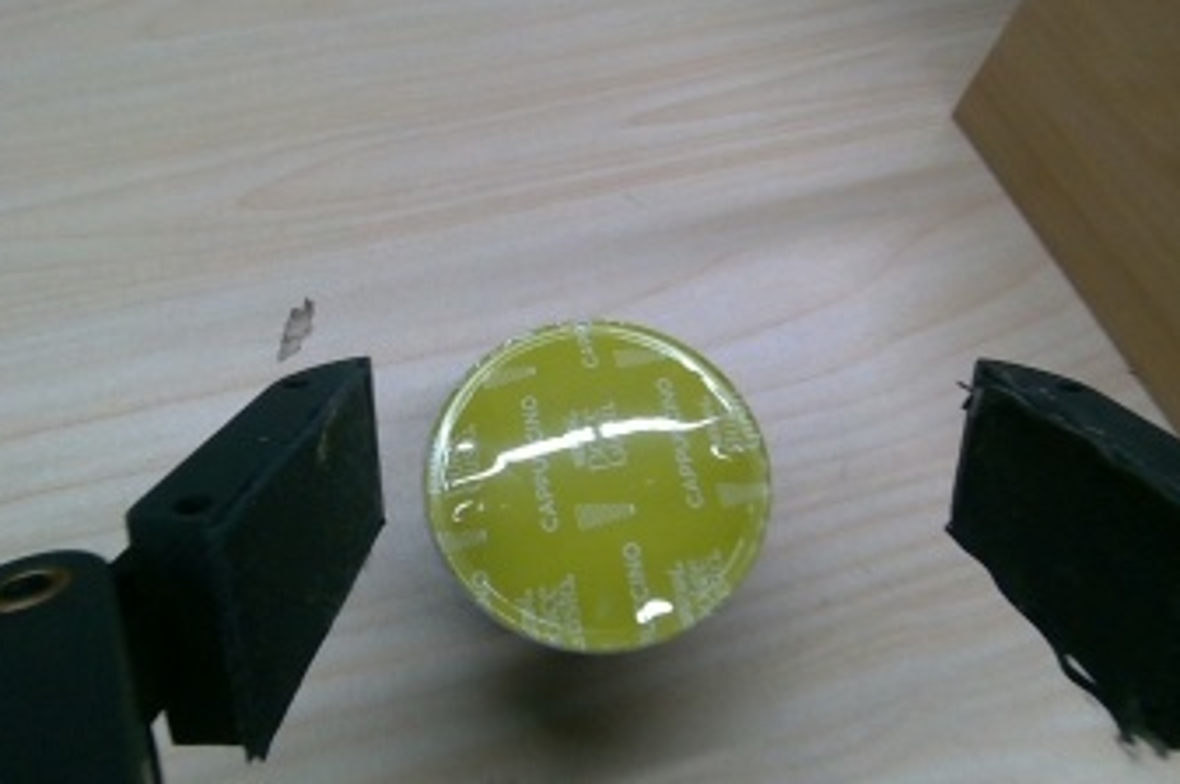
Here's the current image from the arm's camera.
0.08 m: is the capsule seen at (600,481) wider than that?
no

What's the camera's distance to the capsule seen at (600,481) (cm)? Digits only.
11.4

